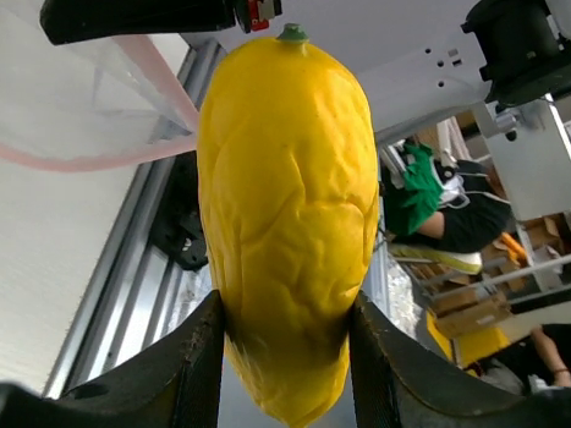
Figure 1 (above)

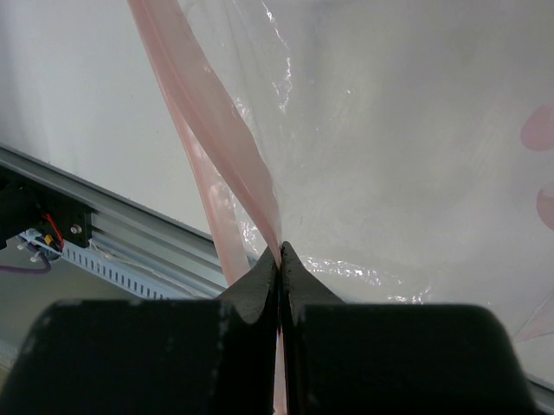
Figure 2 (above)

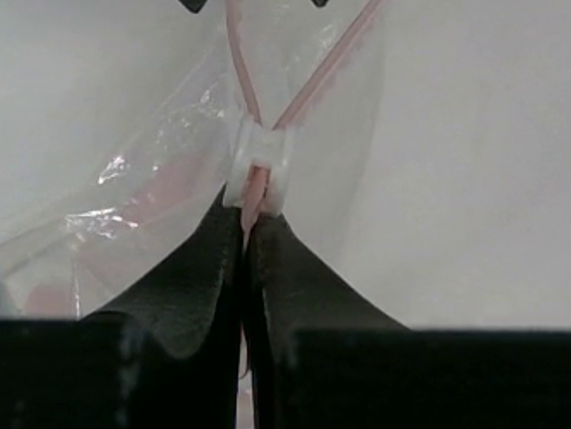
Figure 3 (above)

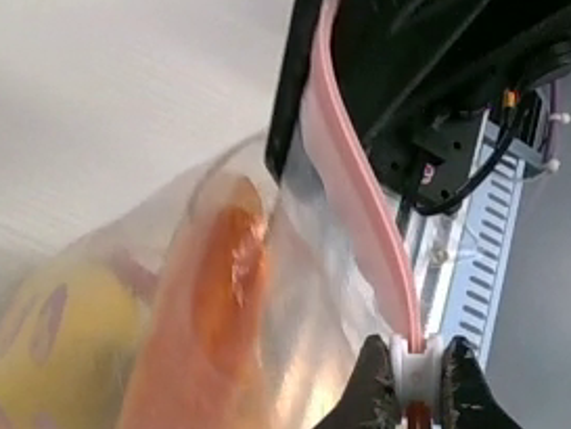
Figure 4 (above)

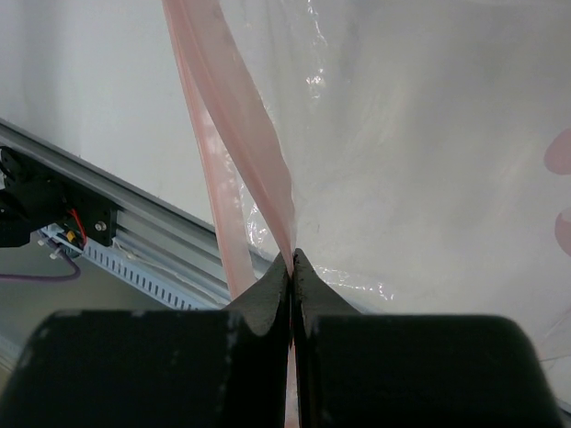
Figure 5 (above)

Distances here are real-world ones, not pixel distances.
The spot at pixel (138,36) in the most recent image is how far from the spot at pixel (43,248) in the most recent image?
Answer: The segment joining the spot at pixel (43,248) in the most recent image and the spot at pixel (138,36) in the most recent image has a length of 40.3 centimetres.
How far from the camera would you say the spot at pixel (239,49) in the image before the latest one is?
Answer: Seen from the camera, the spot at pixel (239,49) in the image before the latest one lies at a depth of 52.5 centimetres.
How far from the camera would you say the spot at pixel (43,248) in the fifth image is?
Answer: The depth of the spot at pixel (43,248) in the fifth image is 58.6 centimetres.
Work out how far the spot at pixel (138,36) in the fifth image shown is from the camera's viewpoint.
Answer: From where the picture was taken, the spot at pixel (138,36) in the fifth image shown is about 36.9 centimetres away.
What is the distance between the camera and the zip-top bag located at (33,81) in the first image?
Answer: The camera's distance to the zip-top bag located at (33,81) in the first image comes out to 43.8 centimetres.
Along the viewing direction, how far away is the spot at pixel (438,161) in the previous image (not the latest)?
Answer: The camera sees the spot at pixel (438,161) in the previous image (not the latest) at a depth of 54.5 centimetres.
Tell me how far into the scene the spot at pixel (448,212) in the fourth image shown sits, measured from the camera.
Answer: The depth of the spot at pixel (448,212) in the fourth image shown is 54.5 centimetres.
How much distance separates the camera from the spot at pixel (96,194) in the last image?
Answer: Seen from the camera, the spot at pixel (96,194) in the last image lies at a depth of 46.5 centimetres.
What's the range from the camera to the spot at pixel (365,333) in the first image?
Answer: The range from the camera to the spot at pixel (365,333) in the first image is 10.8 centimetres.
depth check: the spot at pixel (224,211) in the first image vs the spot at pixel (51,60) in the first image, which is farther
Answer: From the camera's viewpoint, the farther of the spot at pixel (224,211) in the first image and the spot at pixel (51,60) in the first image is the spot at pixel (51,60) in the first image.
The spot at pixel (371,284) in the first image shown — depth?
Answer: The z-distance from the camera to the spot at pixel (371,284) in the first image shown is 94.8 centimetres.
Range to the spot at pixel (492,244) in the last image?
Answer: The spot at pixel (492,244) in the last image sits 30.7 centimetres from the camera.
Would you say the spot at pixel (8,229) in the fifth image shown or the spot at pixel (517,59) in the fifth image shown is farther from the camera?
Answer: Out of the spot at pixel (8,229) in the fifth image shown and the spot at pixel (517,59) in the fifth image shown, the one further from the camera is the spot at pixel (8,229) in the fifth image shown.
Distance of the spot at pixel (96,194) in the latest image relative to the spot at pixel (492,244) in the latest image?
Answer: distance from the spot at pixel (492,244) in the latest image to the spot at pixel (96,194) in the latest image is roughly 45.5 centimetres
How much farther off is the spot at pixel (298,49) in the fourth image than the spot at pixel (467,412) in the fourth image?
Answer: Behind the spot at pixel (467,412) in the fourth image, at a greater camera distance, sits the spot at pixel (298,49) in the fourth image, by 6.7 centimetres.
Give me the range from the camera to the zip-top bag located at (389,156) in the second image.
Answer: From where the picture was taken, the zip-top bag located at (389,156) in the second image is about 29.7 centimetres away.
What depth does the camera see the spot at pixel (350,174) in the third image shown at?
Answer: Looking through the camera, the spot at pixel (350,174) in the third image shown is about 47.9 centimetres away.
